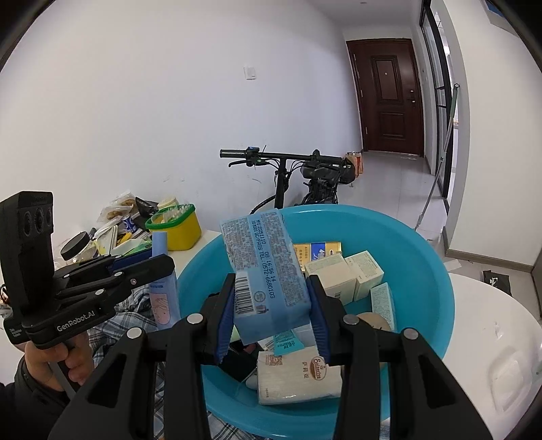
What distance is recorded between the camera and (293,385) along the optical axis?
0.460ft

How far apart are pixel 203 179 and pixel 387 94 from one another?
11.673 ft

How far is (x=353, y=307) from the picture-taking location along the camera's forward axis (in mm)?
273

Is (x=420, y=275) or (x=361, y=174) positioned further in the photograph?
(x=361, y=174)

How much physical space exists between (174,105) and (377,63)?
3615 millimetres

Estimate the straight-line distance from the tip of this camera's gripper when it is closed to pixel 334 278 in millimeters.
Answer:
163

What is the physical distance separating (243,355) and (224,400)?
8.0cm

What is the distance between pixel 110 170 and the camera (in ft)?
1.897

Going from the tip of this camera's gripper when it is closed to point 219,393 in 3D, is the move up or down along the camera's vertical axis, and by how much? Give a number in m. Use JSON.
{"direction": "down", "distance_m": 0.102}

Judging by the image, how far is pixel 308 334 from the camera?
0.195 metres

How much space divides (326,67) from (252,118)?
159.3 cm

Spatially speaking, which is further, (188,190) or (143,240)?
(188,190)

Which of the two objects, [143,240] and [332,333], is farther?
[143,240]

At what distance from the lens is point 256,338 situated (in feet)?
0.342

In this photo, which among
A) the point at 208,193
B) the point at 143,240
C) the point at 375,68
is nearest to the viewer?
the point at 143,240

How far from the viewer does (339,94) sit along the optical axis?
2253mm

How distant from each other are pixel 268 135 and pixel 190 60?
27.89 inches

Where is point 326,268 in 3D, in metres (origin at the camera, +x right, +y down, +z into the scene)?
(0.078, 0.059, 0.281)

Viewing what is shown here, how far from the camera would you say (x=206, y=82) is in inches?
31.92

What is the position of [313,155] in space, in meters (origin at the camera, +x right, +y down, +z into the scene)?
(0.175, -0.286, 0.801)

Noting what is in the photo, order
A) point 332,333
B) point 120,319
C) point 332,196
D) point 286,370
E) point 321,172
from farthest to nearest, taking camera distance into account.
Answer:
point 332,196, point 321,172, point 120,319, point 286,370, point 332,333

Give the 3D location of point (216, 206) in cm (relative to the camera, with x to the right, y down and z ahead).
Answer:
(-27.4, -10.0, 105.0)

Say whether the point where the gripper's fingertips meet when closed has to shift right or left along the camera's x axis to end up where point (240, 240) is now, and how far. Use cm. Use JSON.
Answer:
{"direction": "left", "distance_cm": 1.9}

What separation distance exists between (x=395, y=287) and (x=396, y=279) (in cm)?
1.2

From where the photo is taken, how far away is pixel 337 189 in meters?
2.414

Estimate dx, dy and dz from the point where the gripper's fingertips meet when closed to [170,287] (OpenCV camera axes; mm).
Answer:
(-90, 18, 36)

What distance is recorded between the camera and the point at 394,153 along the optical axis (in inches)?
127.13
